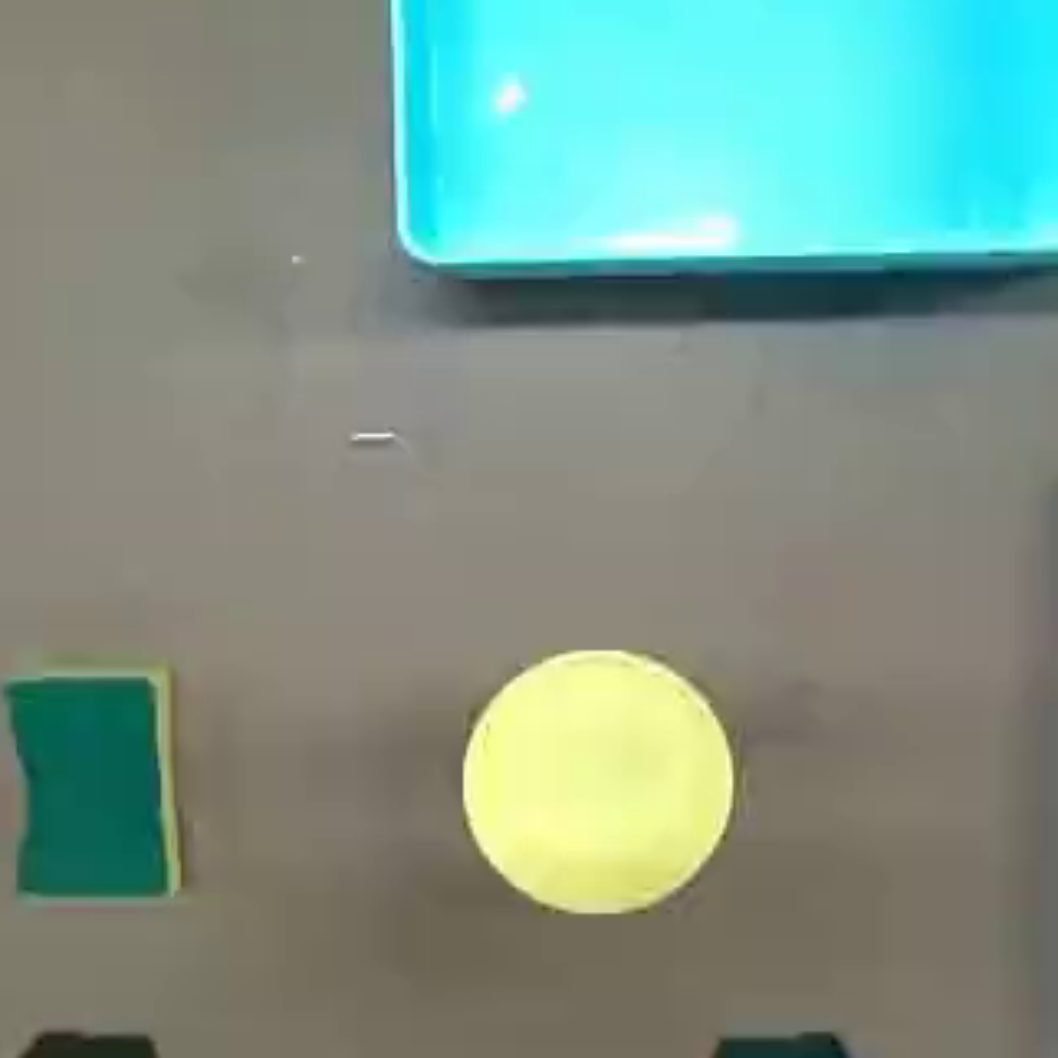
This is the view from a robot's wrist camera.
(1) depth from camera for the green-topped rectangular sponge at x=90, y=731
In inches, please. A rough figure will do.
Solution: 23 inches
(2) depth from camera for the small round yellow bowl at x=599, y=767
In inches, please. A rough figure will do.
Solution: 23 inches
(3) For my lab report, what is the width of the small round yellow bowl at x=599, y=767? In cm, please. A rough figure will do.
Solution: 12 centimeters
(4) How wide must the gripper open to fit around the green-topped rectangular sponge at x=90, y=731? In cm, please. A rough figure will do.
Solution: 7 centimeters
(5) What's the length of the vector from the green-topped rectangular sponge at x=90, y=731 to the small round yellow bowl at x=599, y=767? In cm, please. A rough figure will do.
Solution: 24 centimeters
